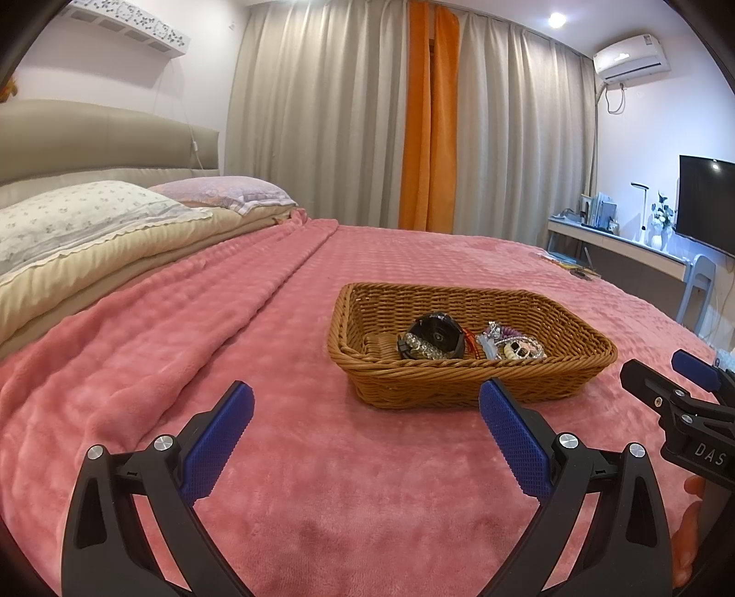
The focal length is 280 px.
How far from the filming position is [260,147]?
1805mm

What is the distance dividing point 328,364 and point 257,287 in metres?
0.222

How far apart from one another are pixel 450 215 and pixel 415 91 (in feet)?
3.280

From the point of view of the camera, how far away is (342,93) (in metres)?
1.638

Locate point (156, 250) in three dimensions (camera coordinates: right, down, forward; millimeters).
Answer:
(-382, -96, 401)

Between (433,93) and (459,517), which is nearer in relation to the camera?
(459,517)

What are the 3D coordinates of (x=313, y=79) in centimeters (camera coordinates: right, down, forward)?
(-39.6, -165.5, 157.0)

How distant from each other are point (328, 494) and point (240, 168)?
2.294 metres

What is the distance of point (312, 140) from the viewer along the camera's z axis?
176.0cm

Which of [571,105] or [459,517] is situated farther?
[571,105]

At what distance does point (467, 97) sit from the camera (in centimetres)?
164.9

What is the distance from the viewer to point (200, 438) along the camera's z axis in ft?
0.210

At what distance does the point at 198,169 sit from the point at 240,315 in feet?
4.559

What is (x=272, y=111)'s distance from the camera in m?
1.684

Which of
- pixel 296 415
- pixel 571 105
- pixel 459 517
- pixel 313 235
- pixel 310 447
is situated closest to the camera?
pixel 459 517

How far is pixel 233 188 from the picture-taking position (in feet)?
2.565

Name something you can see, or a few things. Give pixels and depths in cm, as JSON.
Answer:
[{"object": "black watch", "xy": [434, 336], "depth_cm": 27.2}, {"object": "brown wicker basket", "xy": [459, 383], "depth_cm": 20.1}]

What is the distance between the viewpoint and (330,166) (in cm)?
183.4
